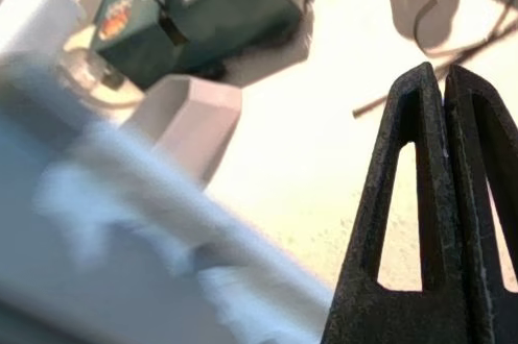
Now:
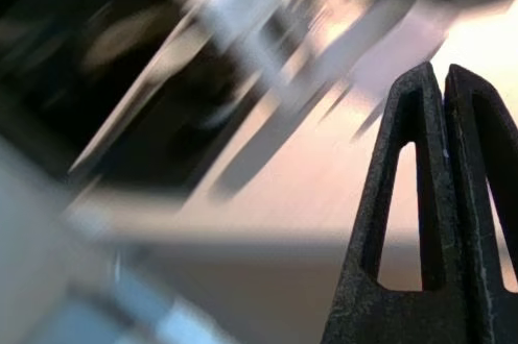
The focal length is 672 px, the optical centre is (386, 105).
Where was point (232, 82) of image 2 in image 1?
out of view
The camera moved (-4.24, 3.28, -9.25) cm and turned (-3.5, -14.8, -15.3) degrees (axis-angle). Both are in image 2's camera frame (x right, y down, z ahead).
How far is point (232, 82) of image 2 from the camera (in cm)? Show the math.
Same point in image 1: out of view, so can't triangulate
Depth by eye ≈ 96.2 cm
